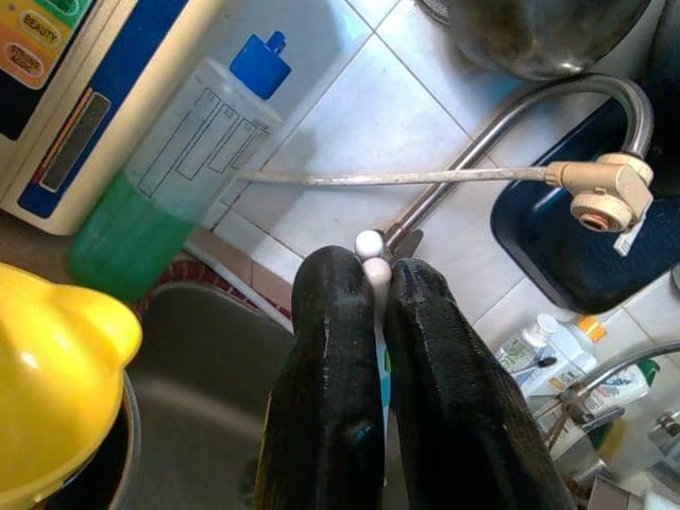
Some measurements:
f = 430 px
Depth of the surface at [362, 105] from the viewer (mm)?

451 millimeters

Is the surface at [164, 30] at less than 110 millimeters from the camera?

No

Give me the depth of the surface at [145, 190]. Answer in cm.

26.3 centimeters

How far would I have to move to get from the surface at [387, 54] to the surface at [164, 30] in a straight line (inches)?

10.4 inches

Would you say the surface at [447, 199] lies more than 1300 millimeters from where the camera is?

No

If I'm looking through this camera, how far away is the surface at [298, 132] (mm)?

450 millimeters

